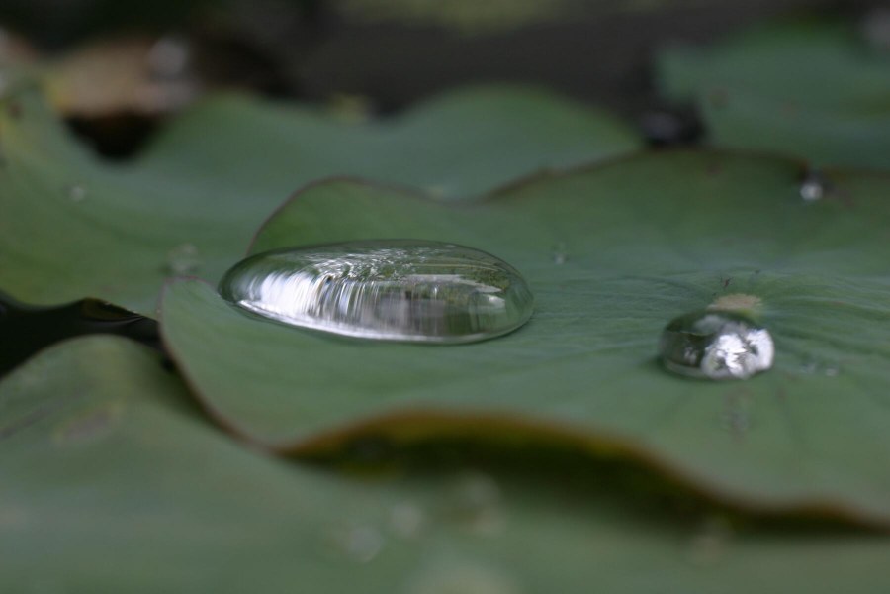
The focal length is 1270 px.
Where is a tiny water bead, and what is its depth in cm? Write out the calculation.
Position in the image: (383, 290)
Endpoints: (220, 284), (531, 299)
Apparent size = √((531 − 220)² + (299 − 284)²) = 311 px
Actual size ≈ 2.6 cm
Depth = focal length × actual size ÷ apparent size = 1270 × 2.6 ÷ 311 = 10.6 cm
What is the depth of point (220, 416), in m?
0.094
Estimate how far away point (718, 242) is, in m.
0.121
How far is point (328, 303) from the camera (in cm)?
10.6
